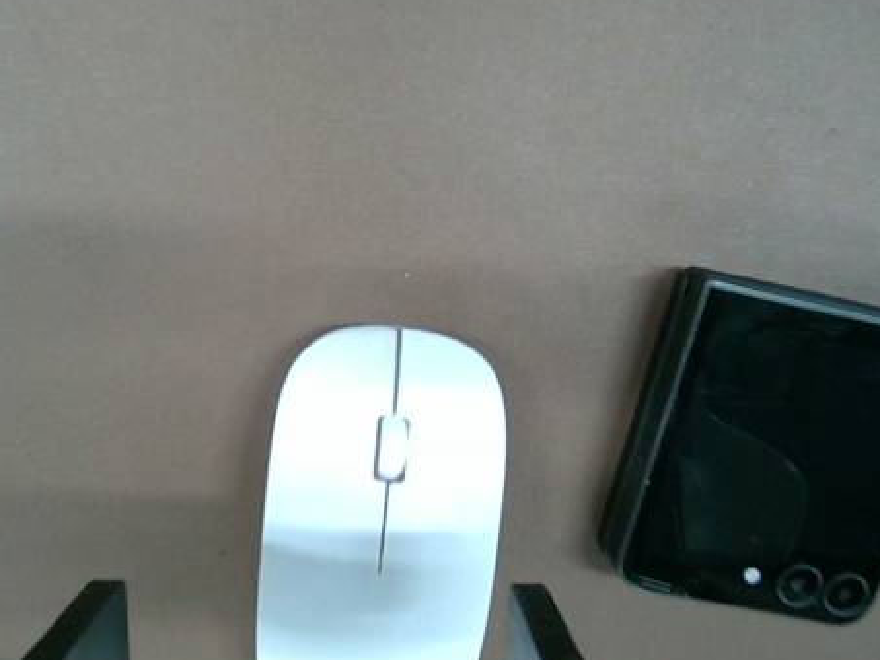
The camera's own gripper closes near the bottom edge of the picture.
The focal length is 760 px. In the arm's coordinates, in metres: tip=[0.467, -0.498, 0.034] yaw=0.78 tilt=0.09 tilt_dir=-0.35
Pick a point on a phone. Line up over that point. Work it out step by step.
Phone: at (787, 466)
Where the gripper would land: (318, 607)
Offset right in the image ≈ 0.116 m
Offset up in the image ≈ 0.029 m
Image right, in the arm's axes = (cos(yaw), sin(yaw)) = (cos(0.78), sin(0.78)) = (0.711, 0.703)
Image up, in the arm's axes = (-sin(yaw), cos(yaw)) = (-0.703, 0.711)
Move = offset right × image right + offset up × image up = 0.116 × (0.711, 0.703) + 0.029 × (-0.703, 0.711) = (0.062, 0.102) m
Goal = tip + move = (0.467, -0.498) + (0.062, 0.102) = (0.529, -0.396) m
Distance to move = √(0.062² + 0.102²) = 0.119 m
Lined up to begin with (within 0.02 m)? 0.119 ≥ 0.02, so no
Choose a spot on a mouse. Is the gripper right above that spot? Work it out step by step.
Mouse: at (382, 532)
Where the gripper would land: (318, 607)
Offset right in the image ≈ 0.015 m
Offset up in the image ≈ 0.019 m
Image right, in the arm's axes = (cos(yaw), sin(yaw)) = (cos(0.78), sin(0.78)) = (0.711, 0.703)
Image up, in the arm's axes = (-sin(yaw), cos(yaw)) = (-0.703, 0.711)
Move = offset right × image right + offset up × image up = 0.015 × (0.711, 0.703) + 0.019 × (-0.703, 0.711) = (-0.003, 0.024) m
Goal = tip + move = (0.467, -0.498) + (-0.003, 0.024) = (0.464, -0.474) m
Distance to move = √((-0.003)² + 0.024²) = 0.024 m
Lined up (within 0.02 m)? 0.024 ≥ 0.02, so no
